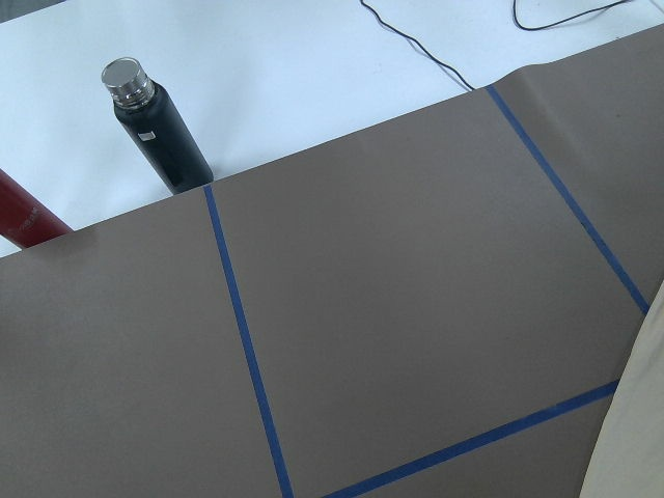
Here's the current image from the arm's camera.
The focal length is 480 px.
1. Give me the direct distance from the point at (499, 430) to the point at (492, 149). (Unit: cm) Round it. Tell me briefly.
Straight-line distance, the point at (499, 430) to the point at (492, 149): 33 centimetres.
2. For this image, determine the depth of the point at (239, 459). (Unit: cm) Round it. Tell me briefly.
The range from the camera to the point at (239, 459) is 47 centimetres.
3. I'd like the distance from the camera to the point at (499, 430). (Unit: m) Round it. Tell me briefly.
Relative to the camera, the point at (499, 430) sits at a depth of 0.46 metres.
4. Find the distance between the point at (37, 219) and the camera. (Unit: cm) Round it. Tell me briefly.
The point at (37, 219) lies at roughly 61 centimetres from the camera.
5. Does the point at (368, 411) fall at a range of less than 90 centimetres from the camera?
yes
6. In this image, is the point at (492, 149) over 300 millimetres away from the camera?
yes
